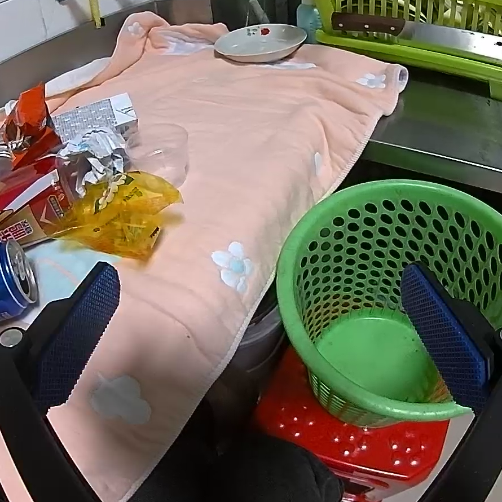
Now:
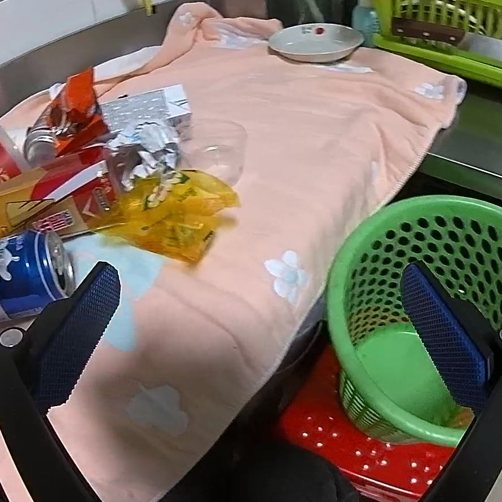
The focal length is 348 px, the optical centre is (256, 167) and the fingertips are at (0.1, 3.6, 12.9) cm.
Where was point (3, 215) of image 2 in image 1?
out of view
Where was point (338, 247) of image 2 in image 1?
[285, 237]
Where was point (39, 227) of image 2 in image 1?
[1, 237]
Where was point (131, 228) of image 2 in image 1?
[84, 230]
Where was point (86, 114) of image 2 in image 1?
[38, 127]
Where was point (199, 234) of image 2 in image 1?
[146, 232]
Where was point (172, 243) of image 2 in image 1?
[122, 242]
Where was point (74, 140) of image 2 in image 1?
[28, 153]
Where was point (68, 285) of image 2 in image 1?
[31, 289]
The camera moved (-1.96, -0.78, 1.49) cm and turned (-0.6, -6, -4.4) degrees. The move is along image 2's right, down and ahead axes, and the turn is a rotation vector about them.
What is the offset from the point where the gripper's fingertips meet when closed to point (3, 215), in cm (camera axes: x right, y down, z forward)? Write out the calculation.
In image 1: out of view, so can't triangulate
Depth ≈ 24.1 cm
Right of the camera ≈ -21.9 cm
Down from the camera ≈ 4.2 cm
From the fingertips = (right, down, depth) − fingertips = (-21.9, 4.2, 24.1) − (0.1, 3.6, 12.9) = (-22.0, 0.6, 11.2) cm
If I closed now, would that point be between the fingertips? no
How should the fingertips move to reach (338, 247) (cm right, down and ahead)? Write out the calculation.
In image 1: (285, 237)
Lens distortion: too large to triangulate
Depth ≈ 31.0 cm
Right of the camera ≈ 7.6 cm
Down from the camera ≈ 7.5 cm
From the fingertips = (right, down, depth) − fingertips = (7.6, 7.5, 31.0) − (0.1, 3.6, 12.9) = (7.5, 3.9, 18.1) cm
If I closed now, would that point be between the fingertips? no
